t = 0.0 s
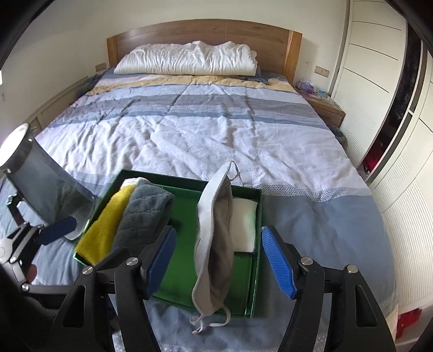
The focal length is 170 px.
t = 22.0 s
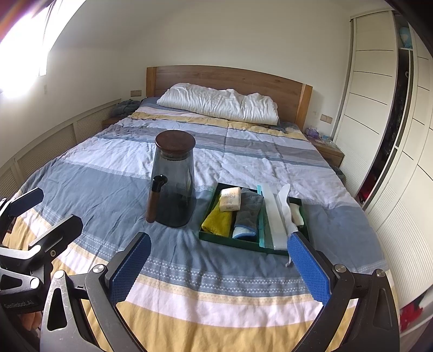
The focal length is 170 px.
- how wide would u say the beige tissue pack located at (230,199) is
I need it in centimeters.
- The width across the beige tissue pack located at (230,199) works out to 5.9 cm.
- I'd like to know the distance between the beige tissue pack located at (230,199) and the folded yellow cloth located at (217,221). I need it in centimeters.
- The beige tissue pack located at (230,199) and the folded yellow cloth located at (217,221) sit about 6.8 cm from each other.
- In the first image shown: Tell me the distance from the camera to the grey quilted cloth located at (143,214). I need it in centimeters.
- Looking through the camera, the grey quilted cloth located at (143,214) is about 23.3 cm away.
